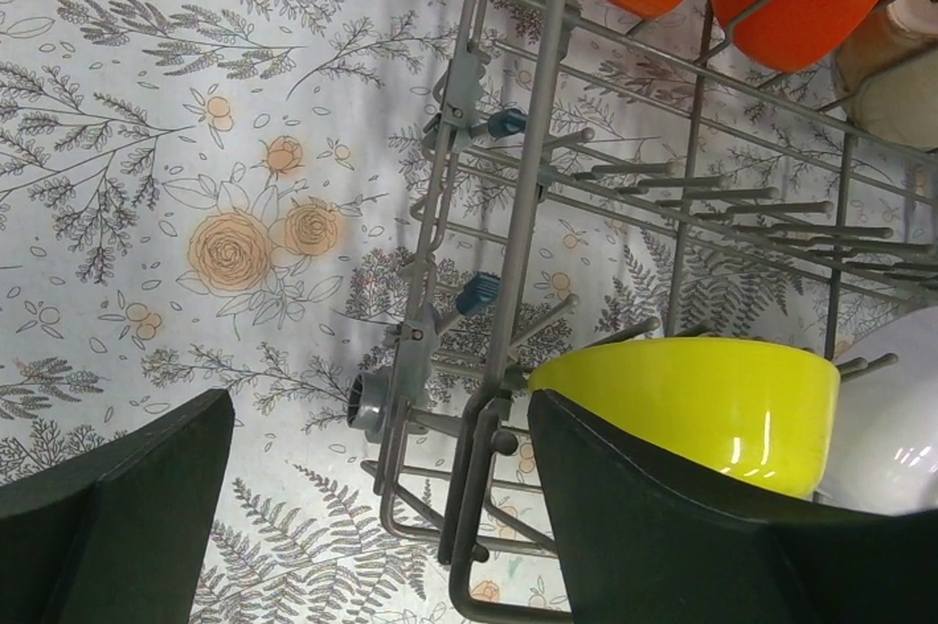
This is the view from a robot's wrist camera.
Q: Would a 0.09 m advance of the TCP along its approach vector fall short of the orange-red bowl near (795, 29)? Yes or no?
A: yes
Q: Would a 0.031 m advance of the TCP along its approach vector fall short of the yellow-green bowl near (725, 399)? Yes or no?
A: no
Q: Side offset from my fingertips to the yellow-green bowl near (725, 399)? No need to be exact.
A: 0.11 m right, more or less.
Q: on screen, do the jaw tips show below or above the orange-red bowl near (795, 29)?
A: In the photo, the jaw tips are below the orange-red bowl near (795, 29).
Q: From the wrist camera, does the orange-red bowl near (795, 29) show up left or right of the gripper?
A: Pretty sure it's right.
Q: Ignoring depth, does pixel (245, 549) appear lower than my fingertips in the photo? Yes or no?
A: Yes.
